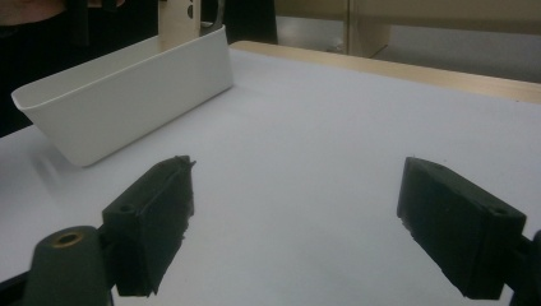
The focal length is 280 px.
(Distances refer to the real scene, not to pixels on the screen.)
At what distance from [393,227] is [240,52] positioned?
48.0 cm

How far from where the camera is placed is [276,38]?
5.109 ft

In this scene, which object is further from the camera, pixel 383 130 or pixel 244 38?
pixel 244 38

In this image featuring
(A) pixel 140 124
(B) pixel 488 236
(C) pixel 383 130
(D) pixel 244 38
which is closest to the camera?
(B) pixel 488 236

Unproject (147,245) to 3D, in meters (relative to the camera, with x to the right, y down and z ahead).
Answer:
(-0.030, 0.023, 0.067)

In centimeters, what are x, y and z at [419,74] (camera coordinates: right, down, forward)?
(24.1, -12.7, 44.7)

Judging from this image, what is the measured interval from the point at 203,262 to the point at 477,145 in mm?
283

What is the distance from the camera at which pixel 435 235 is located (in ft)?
0.259

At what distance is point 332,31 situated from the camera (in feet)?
8.508

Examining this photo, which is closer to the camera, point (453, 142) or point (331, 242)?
point (331, 242)

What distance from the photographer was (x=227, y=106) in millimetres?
414

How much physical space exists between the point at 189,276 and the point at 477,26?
1.734m

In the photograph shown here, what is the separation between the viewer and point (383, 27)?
2078mm

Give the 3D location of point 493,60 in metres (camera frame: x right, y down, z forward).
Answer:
(1.427, -0.591, 1.760)

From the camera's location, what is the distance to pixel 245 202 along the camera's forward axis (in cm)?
26.6

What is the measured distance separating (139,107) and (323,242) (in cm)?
28.7

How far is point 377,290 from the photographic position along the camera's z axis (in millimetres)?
187

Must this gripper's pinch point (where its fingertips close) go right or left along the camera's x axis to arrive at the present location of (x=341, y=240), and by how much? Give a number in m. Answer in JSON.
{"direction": "right", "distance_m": 0.048}

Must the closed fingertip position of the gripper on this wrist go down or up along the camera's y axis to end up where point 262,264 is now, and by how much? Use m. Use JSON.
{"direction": "down", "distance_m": 0.080}

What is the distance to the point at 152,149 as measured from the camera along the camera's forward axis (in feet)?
1.175

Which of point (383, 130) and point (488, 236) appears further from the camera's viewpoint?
point (383, 130)

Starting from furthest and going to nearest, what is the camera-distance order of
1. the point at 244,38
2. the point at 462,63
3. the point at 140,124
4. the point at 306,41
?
the point at 306,41, the point at 462,63, the point at 244,38, the point at 140,124

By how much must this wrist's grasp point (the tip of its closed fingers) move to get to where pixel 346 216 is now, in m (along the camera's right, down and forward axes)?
(0.056, 0.047, 0.124)

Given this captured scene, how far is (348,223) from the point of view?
0.230 m

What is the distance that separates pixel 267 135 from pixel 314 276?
0.600 ft

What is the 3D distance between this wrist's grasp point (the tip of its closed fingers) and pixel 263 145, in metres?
0.218

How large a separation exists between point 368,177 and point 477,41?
240.4cm
